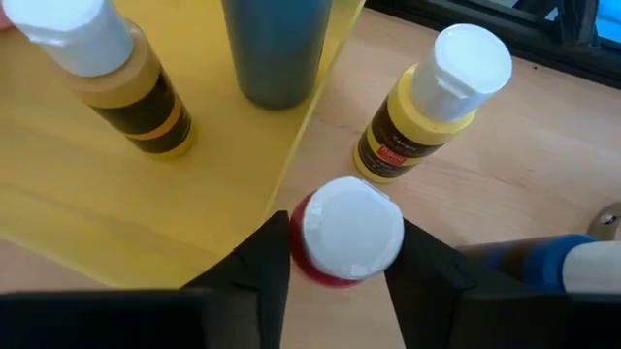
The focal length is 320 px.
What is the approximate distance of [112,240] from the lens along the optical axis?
0.17m

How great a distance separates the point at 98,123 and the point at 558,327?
0.22m

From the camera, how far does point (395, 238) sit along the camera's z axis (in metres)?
0.08

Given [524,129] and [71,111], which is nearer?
[71,111]

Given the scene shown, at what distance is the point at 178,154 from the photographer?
0.18m

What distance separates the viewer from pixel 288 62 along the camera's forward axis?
153 mm

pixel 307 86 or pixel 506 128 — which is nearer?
pixel 307 86

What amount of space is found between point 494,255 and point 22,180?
0.799ft

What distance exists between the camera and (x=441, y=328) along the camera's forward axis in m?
0.07

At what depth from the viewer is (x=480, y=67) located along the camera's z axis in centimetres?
10.1

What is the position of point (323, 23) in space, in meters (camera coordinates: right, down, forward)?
(0.007, -0.067, 0.142)

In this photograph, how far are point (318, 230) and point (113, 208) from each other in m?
0.14

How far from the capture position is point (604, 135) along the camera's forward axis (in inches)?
8.52

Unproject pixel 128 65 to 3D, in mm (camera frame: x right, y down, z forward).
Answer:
(-64, -38, 111)

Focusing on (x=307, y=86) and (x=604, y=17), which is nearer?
(x=307, y=86)

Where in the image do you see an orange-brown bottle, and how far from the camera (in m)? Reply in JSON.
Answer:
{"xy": [121, 78], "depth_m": 0.111}

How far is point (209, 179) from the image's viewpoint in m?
0.18

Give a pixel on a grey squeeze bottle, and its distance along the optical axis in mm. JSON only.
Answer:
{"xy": [277, 44], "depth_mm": 139}

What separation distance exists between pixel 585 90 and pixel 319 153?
20.1 cm
